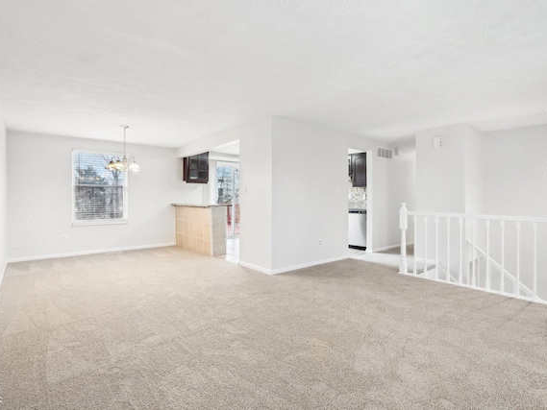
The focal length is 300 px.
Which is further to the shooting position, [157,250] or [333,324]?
[157,250]

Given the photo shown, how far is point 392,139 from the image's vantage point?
663 cm

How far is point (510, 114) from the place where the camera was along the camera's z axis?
4.72 metres

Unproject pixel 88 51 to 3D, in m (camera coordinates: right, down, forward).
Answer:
(-1.61, -1.34, 2.57)

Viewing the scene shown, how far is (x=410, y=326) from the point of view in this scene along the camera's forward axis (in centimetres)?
280

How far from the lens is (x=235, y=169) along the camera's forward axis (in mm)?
9103

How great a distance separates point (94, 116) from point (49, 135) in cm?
209

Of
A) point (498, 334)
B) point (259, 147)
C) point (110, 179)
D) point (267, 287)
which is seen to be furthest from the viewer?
point (110, 179)

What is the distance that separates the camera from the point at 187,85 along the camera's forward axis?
3409mm

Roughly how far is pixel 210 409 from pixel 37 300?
3.03 m

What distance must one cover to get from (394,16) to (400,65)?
0.88 meters

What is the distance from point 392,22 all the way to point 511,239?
214 inches

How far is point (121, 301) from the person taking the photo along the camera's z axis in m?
3.43

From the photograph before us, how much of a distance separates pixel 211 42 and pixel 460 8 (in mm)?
1821

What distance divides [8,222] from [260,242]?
4.72 m

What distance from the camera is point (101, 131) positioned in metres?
5.58

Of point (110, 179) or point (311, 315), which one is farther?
point (110, 179)

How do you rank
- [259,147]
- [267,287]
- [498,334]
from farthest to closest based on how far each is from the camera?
1. [259,147]
2. [267,287]
3. [498,334]

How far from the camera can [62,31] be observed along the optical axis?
2.25 metres

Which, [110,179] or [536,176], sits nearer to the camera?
[536,176]

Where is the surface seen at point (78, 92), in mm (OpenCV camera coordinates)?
(-2359, -1358, 3555)

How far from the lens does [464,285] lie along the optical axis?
4.06 metres

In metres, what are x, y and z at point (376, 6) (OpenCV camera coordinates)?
(0.69, -1.33, 2.03)
